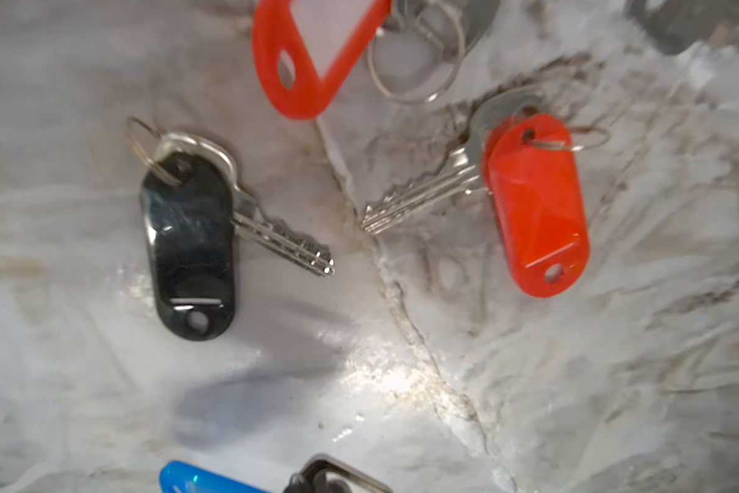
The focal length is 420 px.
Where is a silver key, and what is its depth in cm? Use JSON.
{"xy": [292, 244], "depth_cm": 11.4}
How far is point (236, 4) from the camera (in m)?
0.10
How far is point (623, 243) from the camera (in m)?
0.12
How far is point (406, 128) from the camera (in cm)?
10.6
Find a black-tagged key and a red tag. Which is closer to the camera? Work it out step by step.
Black-tagged key: at (184, 211), depth: about 10.6 cm
Red tag: at (324, 7), depth: about 7.8 cm
Comparison: 7.8 < 10.6
Answer: red tag
